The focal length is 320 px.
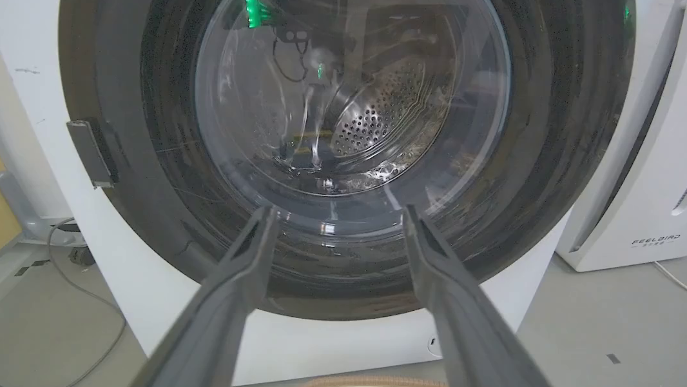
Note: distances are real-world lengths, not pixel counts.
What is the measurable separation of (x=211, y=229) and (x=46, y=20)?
0.225 metres

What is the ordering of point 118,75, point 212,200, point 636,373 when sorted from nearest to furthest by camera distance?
point 118,75 < point 212,200 < point 636,373

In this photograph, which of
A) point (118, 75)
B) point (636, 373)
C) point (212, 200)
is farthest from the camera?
point (636, 373)

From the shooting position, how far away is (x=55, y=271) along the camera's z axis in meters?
0.811

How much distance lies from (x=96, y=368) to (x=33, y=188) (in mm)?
570

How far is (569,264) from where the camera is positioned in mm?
788

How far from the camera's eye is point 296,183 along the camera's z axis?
0.393 metres

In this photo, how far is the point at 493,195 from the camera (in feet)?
1.168

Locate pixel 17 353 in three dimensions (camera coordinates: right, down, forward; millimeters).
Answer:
(-671, 328, 603)

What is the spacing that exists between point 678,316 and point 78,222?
3.636ft

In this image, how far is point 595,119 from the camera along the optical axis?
0.934 ft

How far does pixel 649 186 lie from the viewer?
24.39 inches

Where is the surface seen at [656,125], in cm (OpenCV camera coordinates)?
(58.2, -12.7, 55.5)

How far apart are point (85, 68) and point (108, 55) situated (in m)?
0.021

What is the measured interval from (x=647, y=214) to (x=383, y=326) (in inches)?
25.87

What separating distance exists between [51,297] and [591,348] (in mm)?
1212

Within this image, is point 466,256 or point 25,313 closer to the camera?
point 466,256

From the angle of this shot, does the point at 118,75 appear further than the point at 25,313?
No

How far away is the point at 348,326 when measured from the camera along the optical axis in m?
0.476

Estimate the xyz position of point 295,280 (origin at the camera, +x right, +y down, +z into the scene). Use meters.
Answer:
(-0.060, 0.107, 0.383)

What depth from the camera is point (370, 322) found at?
47.8 centimetres

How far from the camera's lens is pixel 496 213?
35.6 centimetres

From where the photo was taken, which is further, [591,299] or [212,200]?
[591,299]
